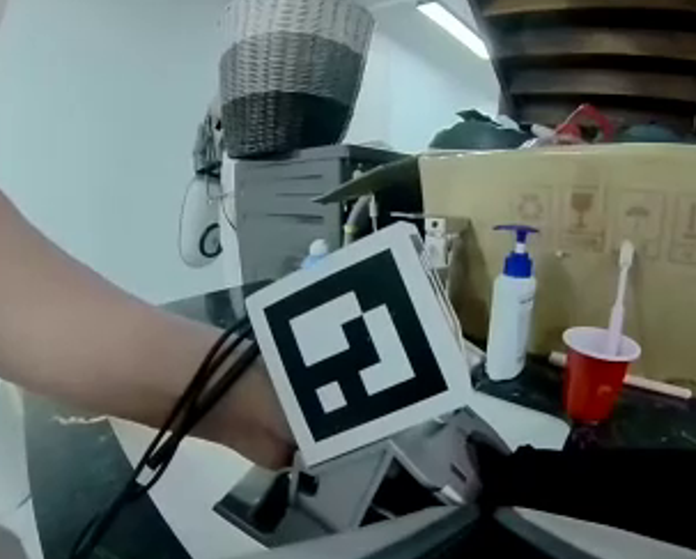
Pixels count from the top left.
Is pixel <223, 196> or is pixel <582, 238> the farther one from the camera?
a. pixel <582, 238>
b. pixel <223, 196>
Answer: b
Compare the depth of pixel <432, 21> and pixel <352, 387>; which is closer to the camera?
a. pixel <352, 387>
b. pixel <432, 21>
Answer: a
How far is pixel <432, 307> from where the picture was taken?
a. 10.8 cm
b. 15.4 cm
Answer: a
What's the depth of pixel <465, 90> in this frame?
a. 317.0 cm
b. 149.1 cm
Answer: a
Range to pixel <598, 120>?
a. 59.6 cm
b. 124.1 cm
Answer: a
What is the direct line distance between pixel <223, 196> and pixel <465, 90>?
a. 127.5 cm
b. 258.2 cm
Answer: b
